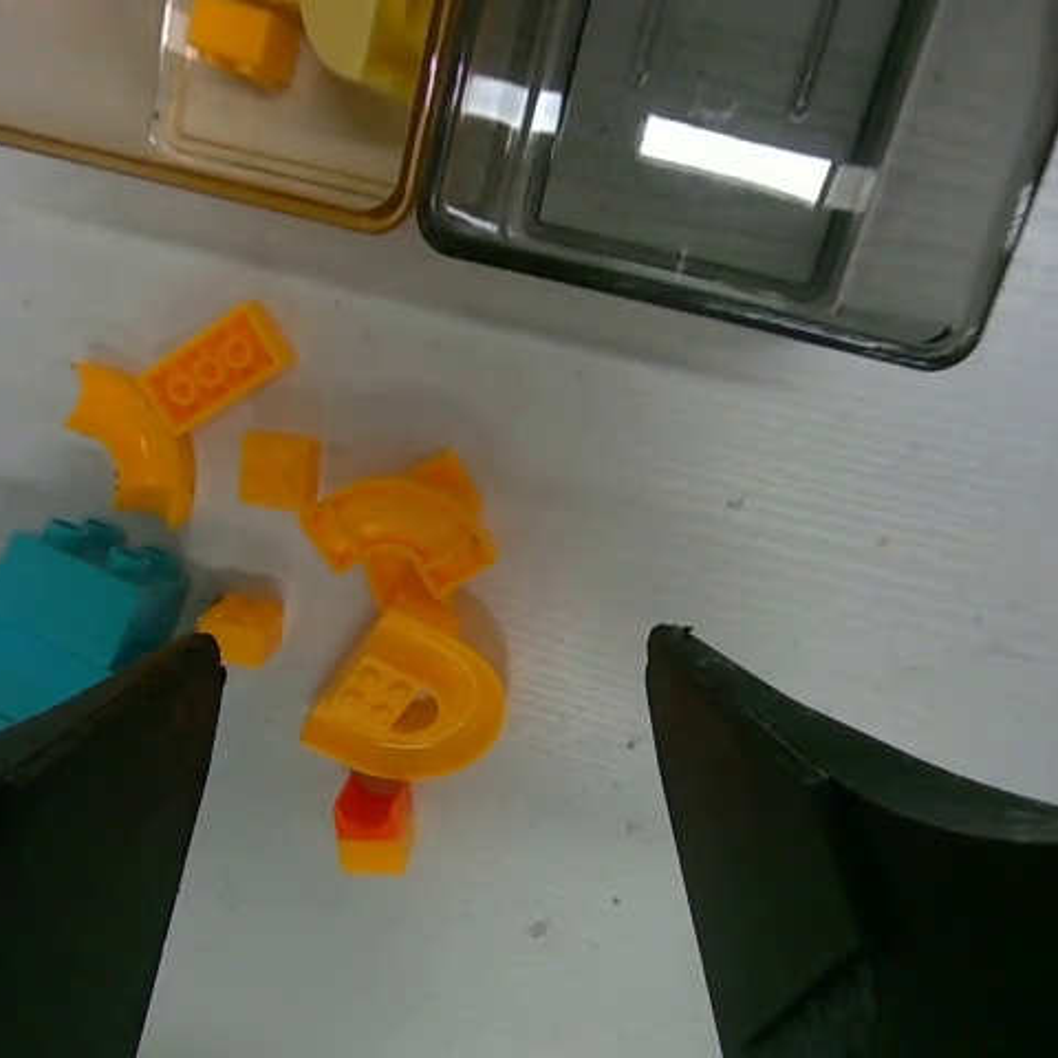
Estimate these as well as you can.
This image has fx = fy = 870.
### Give your best guess for how wide the small orange-red block near (241, 353) is. Use m.
about 0.017 m

